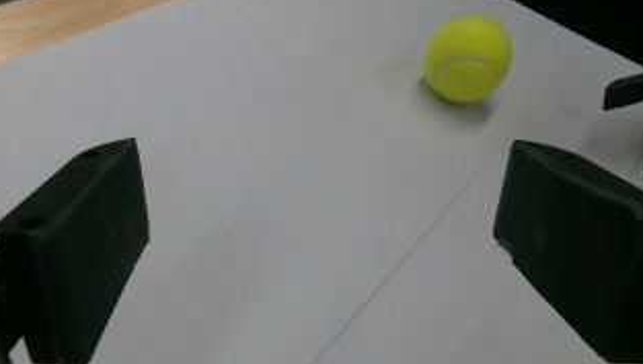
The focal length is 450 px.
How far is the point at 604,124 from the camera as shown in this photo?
0.419m

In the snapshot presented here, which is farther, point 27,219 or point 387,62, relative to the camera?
point 387,62

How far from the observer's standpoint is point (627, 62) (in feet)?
1.655

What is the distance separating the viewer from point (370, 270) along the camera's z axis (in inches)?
10.45

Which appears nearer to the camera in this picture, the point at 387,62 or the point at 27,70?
the point at 27,70

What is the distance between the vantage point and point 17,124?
0.280 meters

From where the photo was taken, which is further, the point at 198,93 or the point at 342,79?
the point at 342,79

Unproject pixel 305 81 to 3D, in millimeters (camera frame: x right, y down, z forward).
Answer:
(-14, -82, 367)

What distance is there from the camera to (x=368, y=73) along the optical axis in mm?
392

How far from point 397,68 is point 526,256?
13.11 inches

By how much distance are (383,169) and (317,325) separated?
0.423ft

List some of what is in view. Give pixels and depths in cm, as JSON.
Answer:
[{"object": "tennis ball", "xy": [469, 56], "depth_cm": 34.6}]

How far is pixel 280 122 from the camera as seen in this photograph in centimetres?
33.0

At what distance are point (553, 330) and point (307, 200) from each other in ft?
0.547

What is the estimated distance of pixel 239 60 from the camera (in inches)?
14.46

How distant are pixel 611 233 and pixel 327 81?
0.315 m

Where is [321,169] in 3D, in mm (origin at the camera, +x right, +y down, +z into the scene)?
(-1, -8, 308)

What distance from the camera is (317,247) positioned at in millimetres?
267
